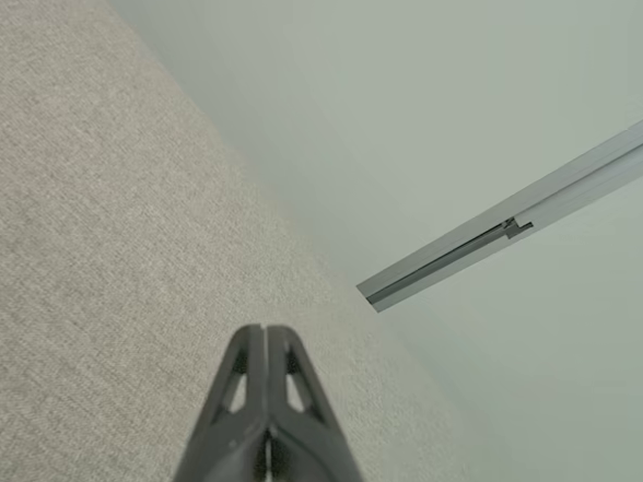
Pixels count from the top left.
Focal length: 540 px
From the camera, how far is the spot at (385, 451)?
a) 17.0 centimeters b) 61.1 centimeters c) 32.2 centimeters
c) 32.2 centimeters
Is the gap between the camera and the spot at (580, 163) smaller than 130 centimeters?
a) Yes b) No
a) Yes
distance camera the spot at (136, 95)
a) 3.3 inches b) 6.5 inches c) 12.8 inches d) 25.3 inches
c) 12.8 inches
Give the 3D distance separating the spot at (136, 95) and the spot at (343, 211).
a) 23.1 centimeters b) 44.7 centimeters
b) 44.7 centimeters
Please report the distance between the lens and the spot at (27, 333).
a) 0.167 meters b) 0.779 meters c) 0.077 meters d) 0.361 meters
a) 0.167 meters
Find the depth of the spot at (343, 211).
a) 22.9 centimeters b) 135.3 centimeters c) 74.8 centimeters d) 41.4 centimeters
c) 74.8 centimeters
